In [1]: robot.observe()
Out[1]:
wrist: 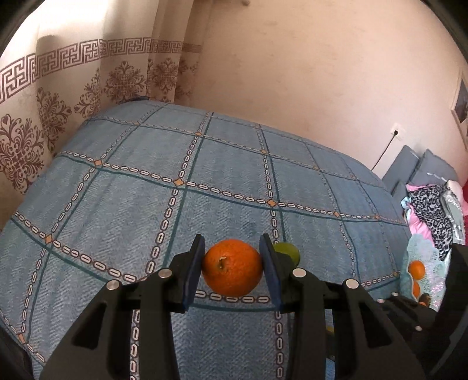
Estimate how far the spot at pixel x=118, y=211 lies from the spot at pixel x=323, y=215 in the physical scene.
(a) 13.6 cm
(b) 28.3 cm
(b) 28.3 cm
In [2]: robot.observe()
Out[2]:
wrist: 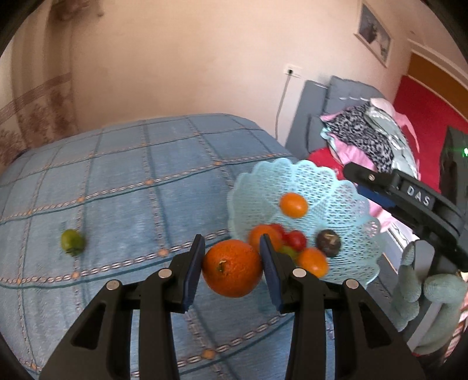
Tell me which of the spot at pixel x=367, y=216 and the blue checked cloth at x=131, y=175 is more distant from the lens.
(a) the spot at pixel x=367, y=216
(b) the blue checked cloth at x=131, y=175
(b) the blue checked cloth at x=131, y=175
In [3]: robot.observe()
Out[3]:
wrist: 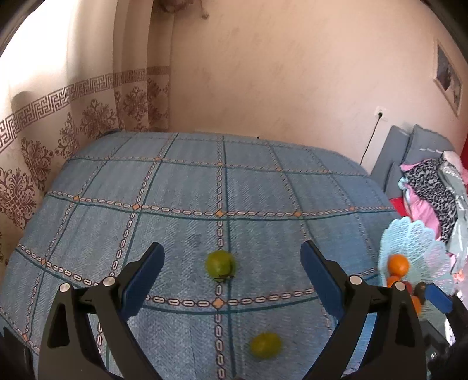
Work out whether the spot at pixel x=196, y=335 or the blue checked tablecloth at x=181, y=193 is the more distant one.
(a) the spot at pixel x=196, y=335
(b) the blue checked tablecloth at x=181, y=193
(b) the blue checked tablecloth at x=181, y=193
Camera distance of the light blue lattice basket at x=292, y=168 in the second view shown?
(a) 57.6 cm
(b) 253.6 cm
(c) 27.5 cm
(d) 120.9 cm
(c) 27.5 cm
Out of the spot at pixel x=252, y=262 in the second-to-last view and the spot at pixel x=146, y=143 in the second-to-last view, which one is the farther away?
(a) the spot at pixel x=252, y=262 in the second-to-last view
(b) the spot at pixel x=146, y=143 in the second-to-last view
(b) the spot at pixel x=146, y=143 in the second-to-last view
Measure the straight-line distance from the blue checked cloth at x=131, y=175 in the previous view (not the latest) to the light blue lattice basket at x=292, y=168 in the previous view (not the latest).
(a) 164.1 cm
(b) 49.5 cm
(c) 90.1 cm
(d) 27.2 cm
(d) 27.2 cm
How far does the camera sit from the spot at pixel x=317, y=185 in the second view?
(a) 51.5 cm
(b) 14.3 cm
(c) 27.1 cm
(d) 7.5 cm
(c) 27.1 cm
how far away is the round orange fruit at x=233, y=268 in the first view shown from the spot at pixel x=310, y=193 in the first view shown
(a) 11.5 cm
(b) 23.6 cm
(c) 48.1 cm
(b) 23.6 cm
